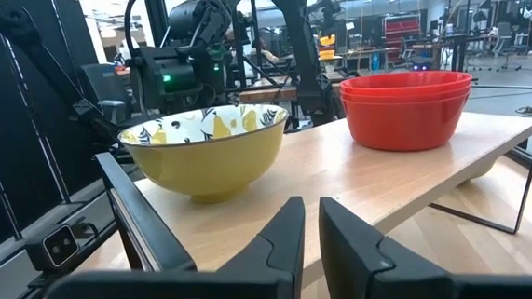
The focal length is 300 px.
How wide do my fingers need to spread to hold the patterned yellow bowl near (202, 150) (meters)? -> 0.090 meters
